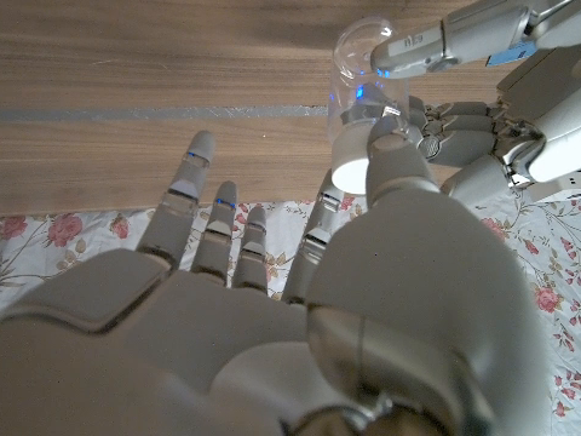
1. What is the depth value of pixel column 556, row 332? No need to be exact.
0.64 metres.
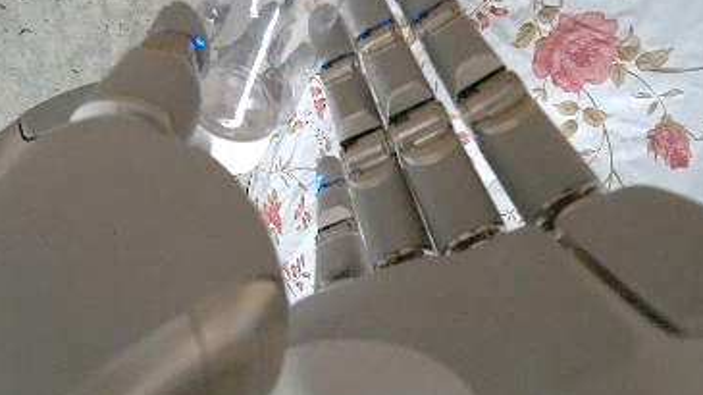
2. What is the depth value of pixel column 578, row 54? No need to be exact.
0.47 metres.
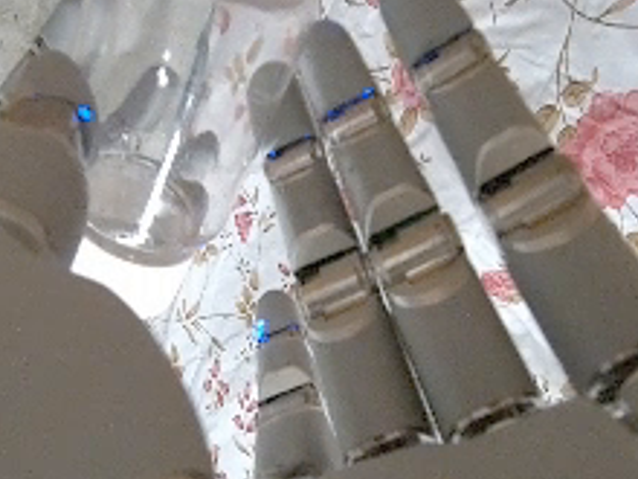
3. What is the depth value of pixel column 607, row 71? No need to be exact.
0.50 metres.
